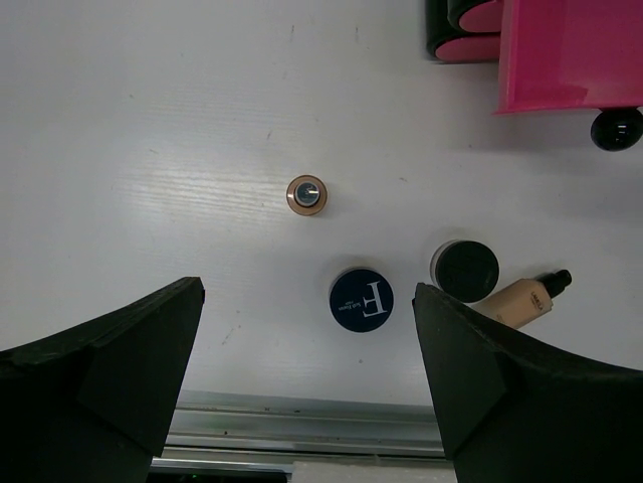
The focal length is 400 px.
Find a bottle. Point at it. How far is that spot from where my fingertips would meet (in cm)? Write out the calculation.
Where the fingertips would meet: at (305, 289), depth ≈ 14.9 cm
Bottle: at (520, 302), depth ≈ 38.7 cm
Ahead = object depth − fingertip depth = 38.7 − 14.9 = 23.8 cm
Right of the fingertips ≈ 20.3 cm
Down from the fingertips ≈ 4.0 cm
Straight-line distance = √(ahead² + right² + down²) = √(23.8² + 20.3² + 4.0²) = 31.5 cm
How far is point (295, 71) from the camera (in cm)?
39.0
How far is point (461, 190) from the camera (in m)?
0.406
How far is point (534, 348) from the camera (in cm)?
8.4
